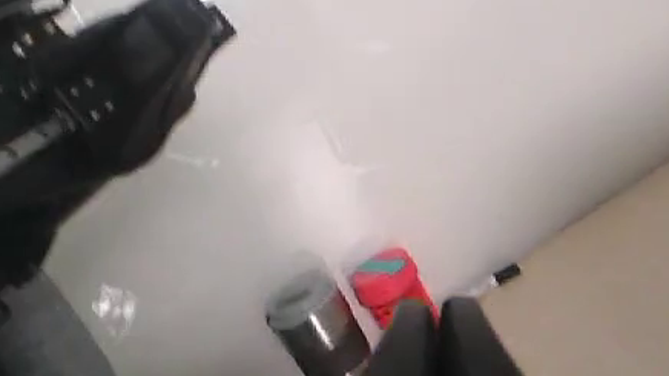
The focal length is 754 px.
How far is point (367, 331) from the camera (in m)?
1.018
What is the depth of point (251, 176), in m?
0.930
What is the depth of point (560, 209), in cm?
108.9
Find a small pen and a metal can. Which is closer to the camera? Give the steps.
Small pen: at (502, 272), depth: about 105.4 cm
Metal can: at (316, 329), depth: about 90.6 cm
Depths: 90.6 < 105.4
Closer to the camera: metal can
